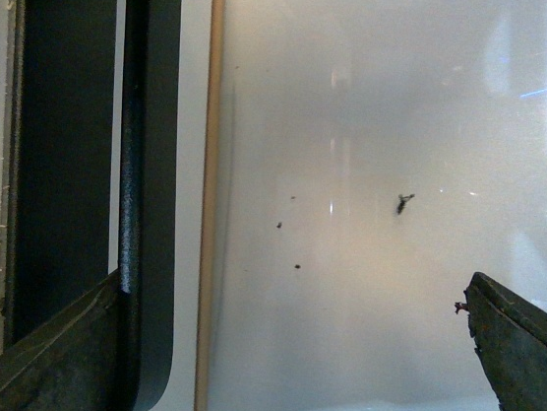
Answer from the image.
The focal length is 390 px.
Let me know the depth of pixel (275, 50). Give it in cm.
~25.8 centimeters
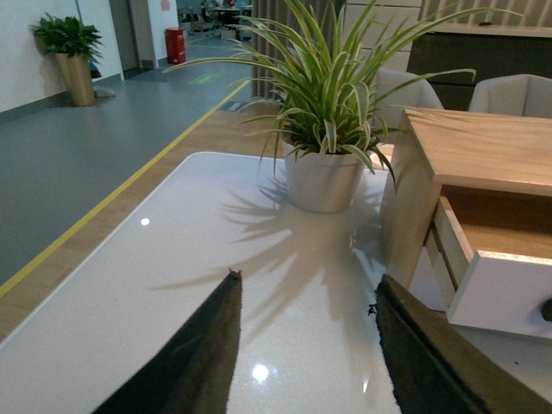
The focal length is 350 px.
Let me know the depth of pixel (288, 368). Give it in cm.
~39.0 centimeters
